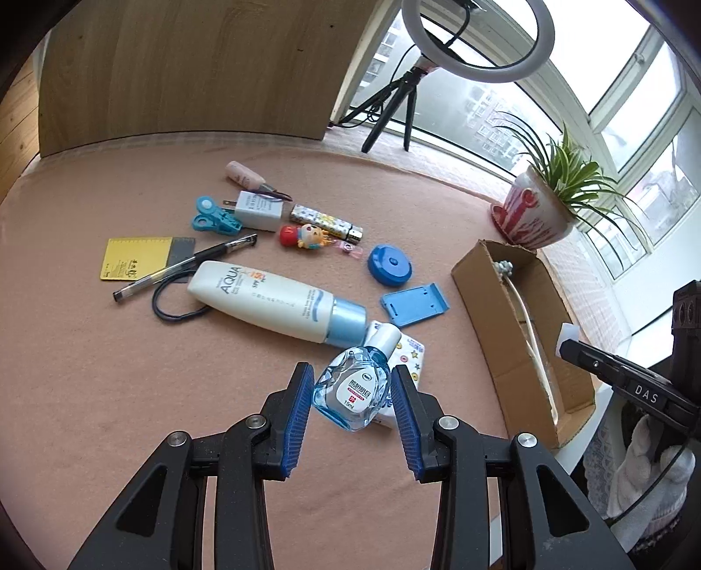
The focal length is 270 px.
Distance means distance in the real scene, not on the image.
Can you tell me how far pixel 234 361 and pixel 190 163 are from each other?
0.261 metres

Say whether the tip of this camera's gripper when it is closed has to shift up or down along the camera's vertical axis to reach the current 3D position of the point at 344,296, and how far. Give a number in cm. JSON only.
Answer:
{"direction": "up", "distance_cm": 3.8}

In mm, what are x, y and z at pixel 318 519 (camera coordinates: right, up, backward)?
(-23, -154, -144)

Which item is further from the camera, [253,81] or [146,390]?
[253,81]

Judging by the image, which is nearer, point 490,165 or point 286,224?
point 286,224

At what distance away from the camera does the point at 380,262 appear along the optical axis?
27.5 cm

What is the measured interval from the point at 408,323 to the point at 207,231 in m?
0.217

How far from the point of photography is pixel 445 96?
0.504 m

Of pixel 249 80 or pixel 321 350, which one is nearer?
pixel 321 350

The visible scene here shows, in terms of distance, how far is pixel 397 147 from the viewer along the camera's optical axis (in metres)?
0.514

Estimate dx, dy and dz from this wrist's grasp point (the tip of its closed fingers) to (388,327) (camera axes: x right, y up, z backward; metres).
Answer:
(0.019, 0.021, -0.006)

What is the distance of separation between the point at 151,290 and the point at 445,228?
0.390 metres

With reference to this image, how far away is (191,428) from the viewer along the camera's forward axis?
147 mm

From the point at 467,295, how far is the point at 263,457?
0.980ft

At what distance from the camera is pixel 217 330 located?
0.190 metres

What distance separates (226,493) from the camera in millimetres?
45

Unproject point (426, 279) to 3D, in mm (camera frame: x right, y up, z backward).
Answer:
(89, 24, -310)

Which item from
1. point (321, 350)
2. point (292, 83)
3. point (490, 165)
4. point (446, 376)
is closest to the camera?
point (321, 350)

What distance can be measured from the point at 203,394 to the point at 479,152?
898 mm

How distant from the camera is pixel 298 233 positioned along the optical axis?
0.254 meters

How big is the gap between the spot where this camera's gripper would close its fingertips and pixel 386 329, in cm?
2.7

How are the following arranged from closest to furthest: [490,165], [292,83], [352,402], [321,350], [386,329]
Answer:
[352,402], [386,329], [321,350], [292,83], [490,165]

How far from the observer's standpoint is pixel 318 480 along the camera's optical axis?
0.160m

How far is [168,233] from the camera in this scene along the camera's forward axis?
21.2 centimetres

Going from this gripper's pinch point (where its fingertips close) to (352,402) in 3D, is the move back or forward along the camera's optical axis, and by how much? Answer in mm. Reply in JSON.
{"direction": "back", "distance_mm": 28}

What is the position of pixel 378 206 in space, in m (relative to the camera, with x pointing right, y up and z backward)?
(0.037, 0.126, -0.350)

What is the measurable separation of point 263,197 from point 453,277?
247 mm
